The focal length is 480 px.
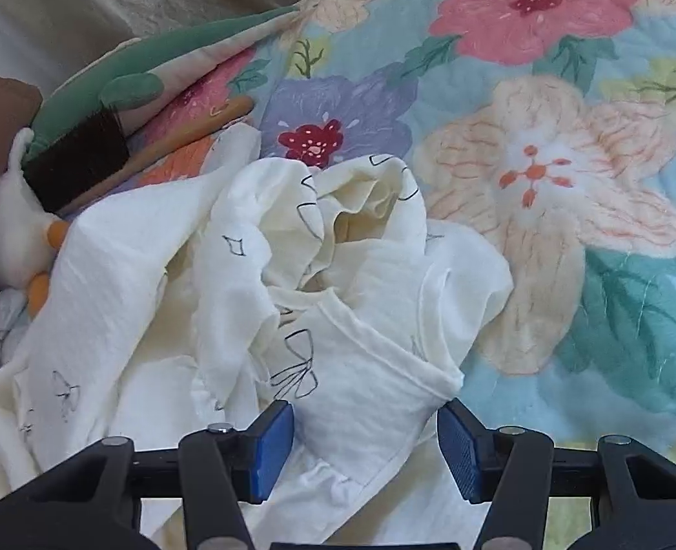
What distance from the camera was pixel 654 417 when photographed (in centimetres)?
12.8

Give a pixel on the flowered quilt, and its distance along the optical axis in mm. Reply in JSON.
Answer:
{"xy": [658, 253], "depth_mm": 157}

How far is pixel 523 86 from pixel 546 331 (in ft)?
0.514

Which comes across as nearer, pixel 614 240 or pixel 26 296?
pixel 614 240

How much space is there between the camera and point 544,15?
0.898 ft

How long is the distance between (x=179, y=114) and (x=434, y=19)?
278 mm

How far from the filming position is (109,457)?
7.9 cm

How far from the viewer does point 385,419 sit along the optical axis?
0.128 meters

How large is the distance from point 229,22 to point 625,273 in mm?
440

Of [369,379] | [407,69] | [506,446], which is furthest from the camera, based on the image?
[407,69]

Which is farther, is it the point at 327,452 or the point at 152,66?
the point at 152,66

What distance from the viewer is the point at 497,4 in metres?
0.310

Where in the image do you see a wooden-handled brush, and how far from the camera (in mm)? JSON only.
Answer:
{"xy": [77, 156], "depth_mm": 461}

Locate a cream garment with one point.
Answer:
(265,318)

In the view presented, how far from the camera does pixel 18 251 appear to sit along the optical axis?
410mm

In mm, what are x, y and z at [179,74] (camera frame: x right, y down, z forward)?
(-165, -208, 450)

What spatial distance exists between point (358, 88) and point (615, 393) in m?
0.274

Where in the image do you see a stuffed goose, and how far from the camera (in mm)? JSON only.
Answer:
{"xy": [19, 242], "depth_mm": 411}

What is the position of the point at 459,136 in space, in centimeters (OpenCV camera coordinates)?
(6.7, -7.7, 25.4)

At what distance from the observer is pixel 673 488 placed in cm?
6.4

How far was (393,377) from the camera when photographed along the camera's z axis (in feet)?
0.418
